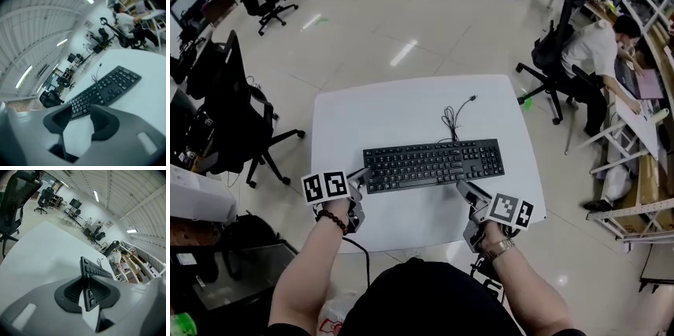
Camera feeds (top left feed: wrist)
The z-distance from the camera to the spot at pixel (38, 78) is 128 inches.
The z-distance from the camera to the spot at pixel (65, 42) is 146 inches.
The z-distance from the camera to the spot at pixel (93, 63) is 102 inches.
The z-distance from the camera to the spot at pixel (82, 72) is 129 inches.
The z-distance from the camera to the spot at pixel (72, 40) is 135 inches.
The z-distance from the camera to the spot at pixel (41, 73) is 127 inches.
